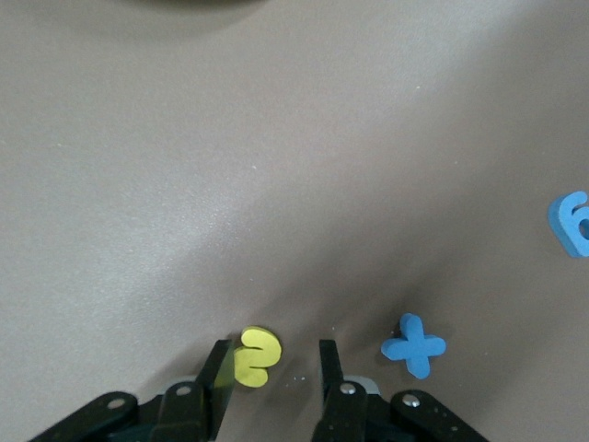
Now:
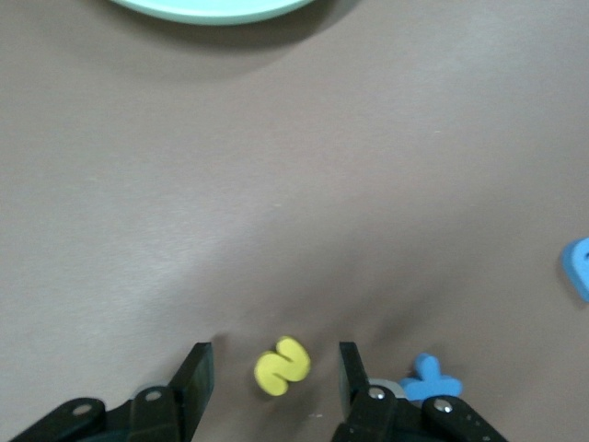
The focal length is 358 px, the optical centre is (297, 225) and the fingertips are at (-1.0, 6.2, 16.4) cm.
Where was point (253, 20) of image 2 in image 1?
out of view
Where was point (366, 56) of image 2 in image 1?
[341, 10]
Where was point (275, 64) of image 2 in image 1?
[246, 21]
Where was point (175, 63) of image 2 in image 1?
[140, 22]
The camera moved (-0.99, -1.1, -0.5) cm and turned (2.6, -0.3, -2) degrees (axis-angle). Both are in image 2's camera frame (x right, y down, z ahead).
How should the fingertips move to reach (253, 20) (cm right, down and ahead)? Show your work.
In image 1: out of view, so can't triangulate
Depth by eye ≈ 17.7 cm
Right of the camera = (x - centre x) * depth / focal length = (253 - 297) * 17.7 / 358 = -2.2 cm
Down from the camera = (y - centre y) * depth / focal length = (20 - 225) * 17.7 / 358 = -10.1 cm
From the fingertips = (right, down, depth) - fingertips = (-2.2, -10.1, 17.7) - (-1.0, 6.2, 16.4) = (-1.2, -16.3, 1.3) cm
Between the fingers? no
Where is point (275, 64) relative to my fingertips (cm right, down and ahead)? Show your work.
In image 1: (246, 21)
Lens distortion: small, but the point shifts too little to triangulate reliably
Depth by eye ≈ 19.2 cm
Right of the camera = (x - centre x) * depth / focal length = (275 - 297) * 19.2 / 358 = -1.2 cm
Down from the camera = (y - centre y) * depth / focal length = (64 - 225) * 19.2 / 358 = -8.6 cm
From the fingertips = (right, down, depth) - fingertips = (-1.2, -8.6, 19.2) - (-1.0, 6.2, 16.4) = (-0.2, -14.8, 2.8) cm
Between the fingers? no
